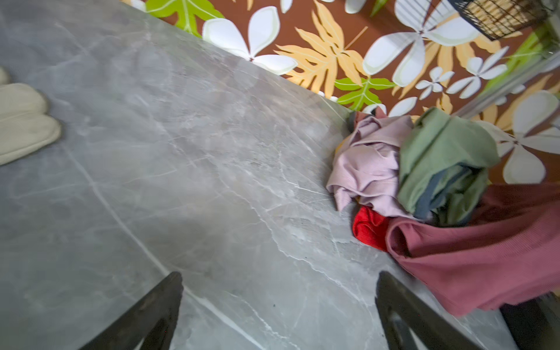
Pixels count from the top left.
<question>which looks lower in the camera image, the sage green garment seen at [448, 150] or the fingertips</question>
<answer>The fingertips.</answer>
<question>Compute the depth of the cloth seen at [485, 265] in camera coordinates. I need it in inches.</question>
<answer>10 inches.</answer>
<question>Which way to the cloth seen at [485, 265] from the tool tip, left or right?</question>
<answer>Right.</answer>
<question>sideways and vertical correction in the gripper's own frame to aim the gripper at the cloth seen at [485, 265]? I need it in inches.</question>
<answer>Right by 11 inches; down by 5 inches.</answer>
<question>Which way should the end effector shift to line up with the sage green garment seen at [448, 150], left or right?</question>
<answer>Right.</answer>
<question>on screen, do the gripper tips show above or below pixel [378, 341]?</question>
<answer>Above.</answer>
